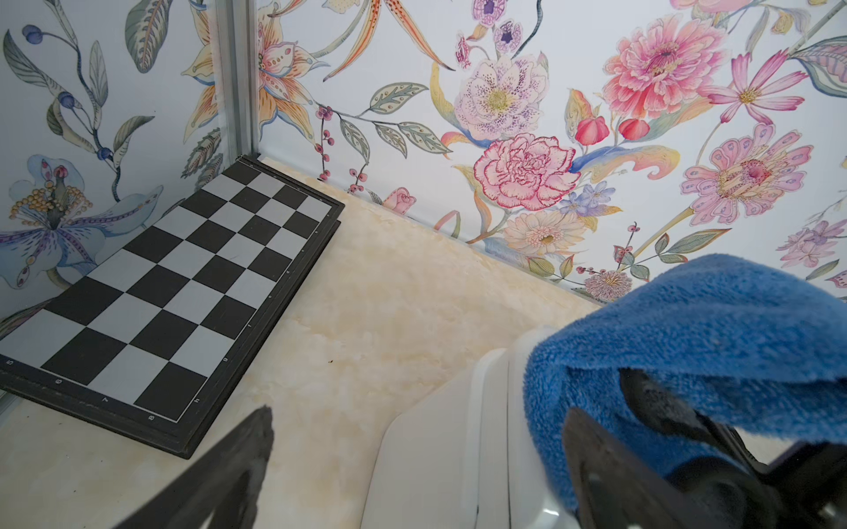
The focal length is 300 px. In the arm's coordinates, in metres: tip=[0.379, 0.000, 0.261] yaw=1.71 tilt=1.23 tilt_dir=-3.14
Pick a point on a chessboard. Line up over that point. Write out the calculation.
Chessboard: at (136, 351)
Where the gripper would land: (317, 502)
Error right in the image ≈ -0.175 m
Error up in the image ≈ 0.087 m
Image right, in the arm's axes = (cos(yaw), sin(yaw)) = (cos(1.71), sin(1.71)) = (-0.139, 0.990)
Image up, in the arm's axes = (-sin(yaw), cos(yaw)) = (-0.990, -0.139)
Move = error right × image right + error up × image up = -0.175 × (-0.139, 0.990) + 0.087 × (-0.990, -0.139) = (-0.062, -0.185) m
Goal = tip + move = (0.379, 0.000) + (-0.062, -0.185) = (0.317, -0.185) m
Length of the move = √((-0.062)² + (-0.185)²) = 0.195 m
Already lined up (within 0.02 m)? 0.195 ≥ 0.02, so no
